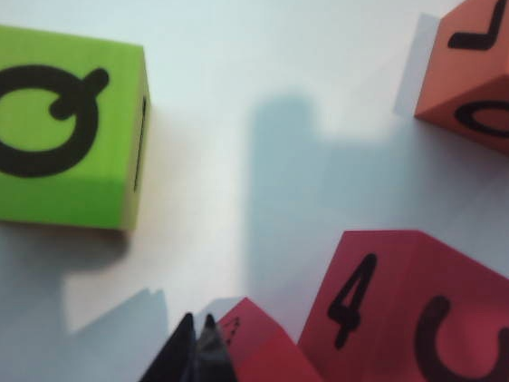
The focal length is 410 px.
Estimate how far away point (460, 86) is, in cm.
15.1
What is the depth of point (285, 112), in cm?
16.9
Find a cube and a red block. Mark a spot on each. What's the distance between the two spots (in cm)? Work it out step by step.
Cube: at (45, 109), depth: about 10.4 cm
Red block: at (406, 309), depth: about 11.2 cm
Difference in the image plane: about 10.8 cm
Depth difference = 11.2 - 10.4 = 0.8 cm
Total distance = sqrt(difference in the image plane^2 + depth difference^2) = sqrt(10.8^2 + 0.8^2) = 10.8 cm
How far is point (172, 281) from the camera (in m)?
0.150
